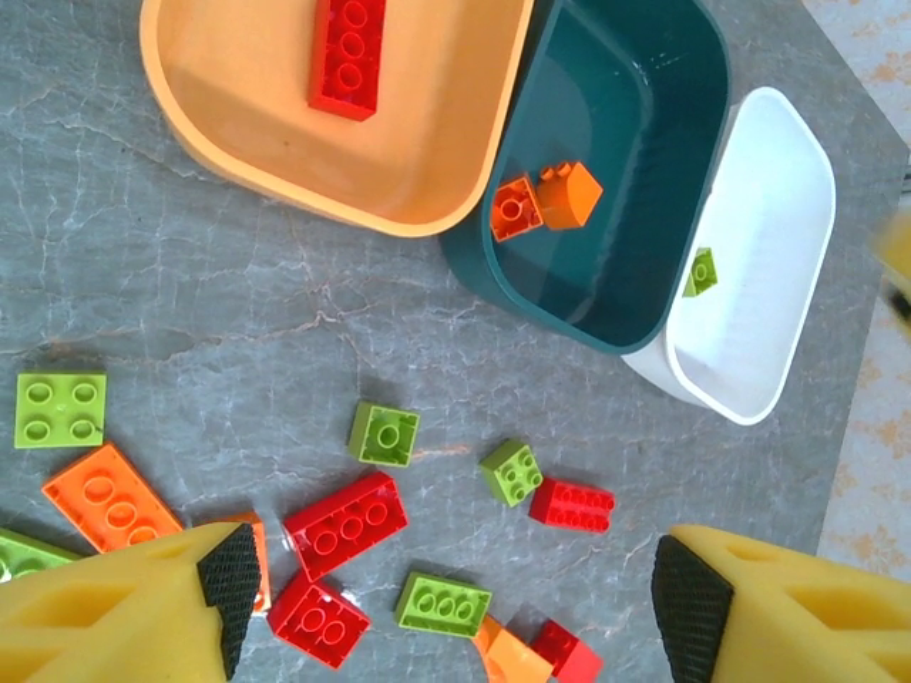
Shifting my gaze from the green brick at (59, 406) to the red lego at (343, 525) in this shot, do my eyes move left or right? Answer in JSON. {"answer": "right"}
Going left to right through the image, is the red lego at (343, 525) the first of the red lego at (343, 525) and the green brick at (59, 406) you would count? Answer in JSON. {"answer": "no"}
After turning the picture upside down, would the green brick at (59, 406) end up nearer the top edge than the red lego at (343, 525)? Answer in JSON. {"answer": "no"}
